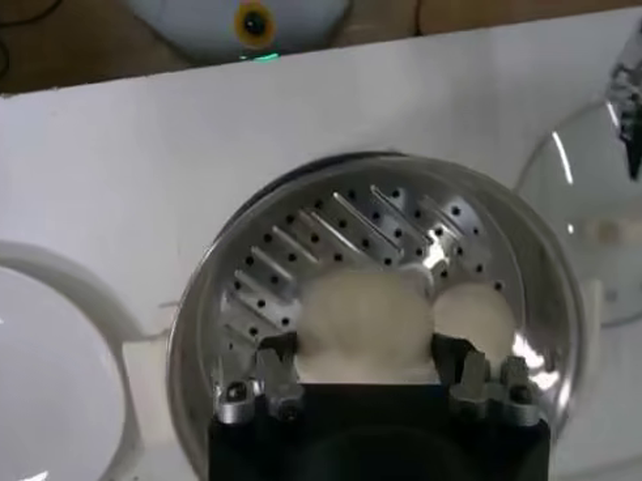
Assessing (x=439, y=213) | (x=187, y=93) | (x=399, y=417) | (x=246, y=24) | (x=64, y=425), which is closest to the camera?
(x=399, y=417)

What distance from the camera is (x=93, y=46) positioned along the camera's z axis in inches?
38.83

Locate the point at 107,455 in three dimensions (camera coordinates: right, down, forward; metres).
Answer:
(-0.244, 0.247, 0.500)

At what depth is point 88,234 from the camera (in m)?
0.468

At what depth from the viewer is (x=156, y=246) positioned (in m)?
0.476

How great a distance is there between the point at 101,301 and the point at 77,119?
0.193m

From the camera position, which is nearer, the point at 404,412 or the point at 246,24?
the point at 404,412

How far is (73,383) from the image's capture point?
49.1 centimetres

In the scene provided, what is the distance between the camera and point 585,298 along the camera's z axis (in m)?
0.316

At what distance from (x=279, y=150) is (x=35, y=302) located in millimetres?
304

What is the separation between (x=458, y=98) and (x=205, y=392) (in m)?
0.397

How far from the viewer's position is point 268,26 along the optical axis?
896mm

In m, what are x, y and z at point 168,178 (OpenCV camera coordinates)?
(-0.162, -0.066, 0.464)

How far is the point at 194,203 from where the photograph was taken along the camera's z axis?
47.1 cm

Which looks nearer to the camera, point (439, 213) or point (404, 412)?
point (404, 412)

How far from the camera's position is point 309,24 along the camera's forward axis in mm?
905

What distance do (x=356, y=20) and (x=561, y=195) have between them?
0.758 metres

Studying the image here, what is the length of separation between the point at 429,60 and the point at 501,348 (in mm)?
317

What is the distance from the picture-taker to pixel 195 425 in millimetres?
308

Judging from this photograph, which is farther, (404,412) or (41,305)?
(41,305)

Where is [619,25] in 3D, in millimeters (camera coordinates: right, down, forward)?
(347, -250, 477)

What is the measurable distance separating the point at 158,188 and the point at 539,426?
0.424 metres

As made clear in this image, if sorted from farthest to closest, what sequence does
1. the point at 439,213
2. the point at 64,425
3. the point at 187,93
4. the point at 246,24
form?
the point at 246,24, the point at 64,425, the point at 187,93, the point at 439,213
